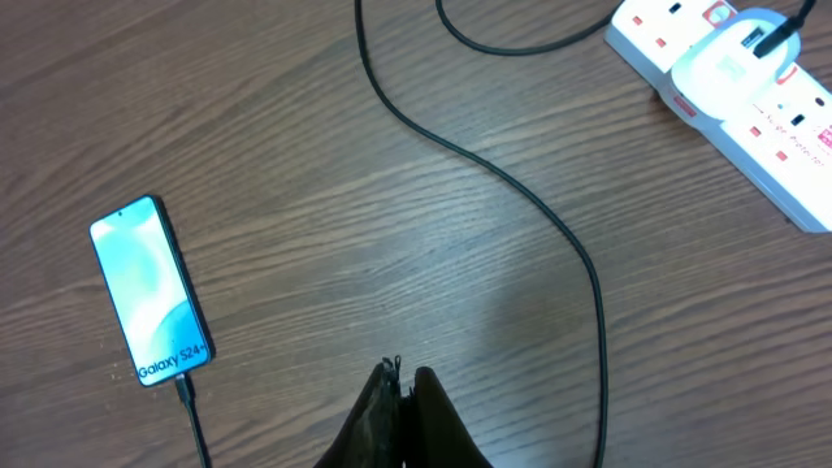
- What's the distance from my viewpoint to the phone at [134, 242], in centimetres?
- Depth: 37.6 cm.
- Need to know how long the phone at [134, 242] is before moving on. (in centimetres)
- 15.7 cm end to end.
